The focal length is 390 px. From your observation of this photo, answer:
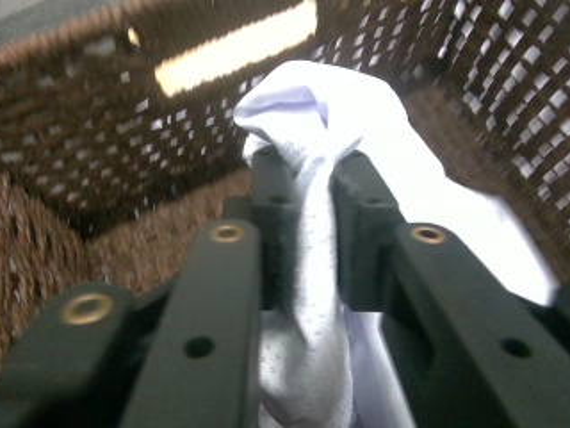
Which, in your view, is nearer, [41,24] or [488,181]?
[488,181]

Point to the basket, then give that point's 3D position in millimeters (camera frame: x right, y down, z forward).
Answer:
(36, 222), at (-121, 4, 185)

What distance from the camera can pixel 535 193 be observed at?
0.724 feet

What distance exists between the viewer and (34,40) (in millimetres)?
139

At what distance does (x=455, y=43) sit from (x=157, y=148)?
18.7cm

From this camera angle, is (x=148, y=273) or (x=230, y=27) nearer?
(x=230, y=27)

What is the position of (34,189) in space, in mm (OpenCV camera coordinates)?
(-127, -12, 193)

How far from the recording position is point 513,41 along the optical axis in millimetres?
196

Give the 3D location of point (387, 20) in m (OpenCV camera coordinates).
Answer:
(0.055, -0.103, 0.207)

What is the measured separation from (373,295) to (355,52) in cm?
17.4

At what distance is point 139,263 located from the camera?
222 mm

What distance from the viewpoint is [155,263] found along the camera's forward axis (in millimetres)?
222

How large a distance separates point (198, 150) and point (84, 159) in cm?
6.3

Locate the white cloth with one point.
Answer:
(321, 232)

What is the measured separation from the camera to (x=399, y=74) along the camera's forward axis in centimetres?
25.2

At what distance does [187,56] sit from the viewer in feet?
0.569

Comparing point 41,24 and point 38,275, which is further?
point 41,24

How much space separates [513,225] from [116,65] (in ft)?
0.690

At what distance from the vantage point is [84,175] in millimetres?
201
